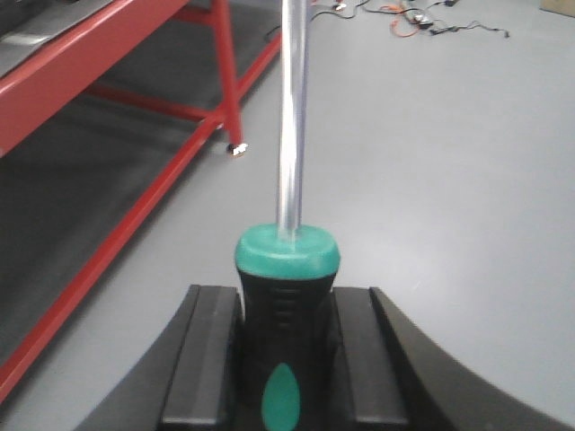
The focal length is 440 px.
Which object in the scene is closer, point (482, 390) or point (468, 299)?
point (482, 390)

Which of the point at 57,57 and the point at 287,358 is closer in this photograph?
the point at 287,358

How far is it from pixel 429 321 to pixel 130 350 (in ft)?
2.78

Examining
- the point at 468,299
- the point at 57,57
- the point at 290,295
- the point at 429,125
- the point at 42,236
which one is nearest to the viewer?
the point at 290,295

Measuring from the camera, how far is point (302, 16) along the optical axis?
0.11 m

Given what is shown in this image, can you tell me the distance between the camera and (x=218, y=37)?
138.4cm

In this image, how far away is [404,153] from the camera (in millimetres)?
1753

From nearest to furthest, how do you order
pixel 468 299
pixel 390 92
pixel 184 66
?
pixel 468 299
pixel 390 92
pixel 184 66

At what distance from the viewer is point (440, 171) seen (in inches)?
66.33

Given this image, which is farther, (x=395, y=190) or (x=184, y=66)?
(x=184, y=66)

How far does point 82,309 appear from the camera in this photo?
1.33m

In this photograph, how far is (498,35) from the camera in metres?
2.35

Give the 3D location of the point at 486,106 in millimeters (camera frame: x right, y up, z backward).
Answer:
(867, 412, -1943)

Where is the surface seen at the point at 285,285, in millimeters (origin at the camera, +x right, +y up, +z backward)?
(0, -19, -100)

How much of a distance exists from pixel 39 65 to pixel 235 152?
975 mm

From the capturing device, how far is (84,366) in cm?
121.8

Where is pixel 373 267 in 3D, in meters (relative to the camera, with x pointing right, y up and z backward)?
(0.273, -0.210, -1.406)

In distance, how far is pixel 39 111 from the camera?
822mm

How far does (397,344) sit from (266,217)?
146.4cm

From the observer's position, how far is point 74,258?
57.65 inches

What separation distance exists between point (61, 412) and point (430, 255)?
113.8cm

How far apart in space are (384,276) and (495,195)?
55.4cm

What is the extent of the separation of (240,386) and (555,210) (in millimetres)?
1720
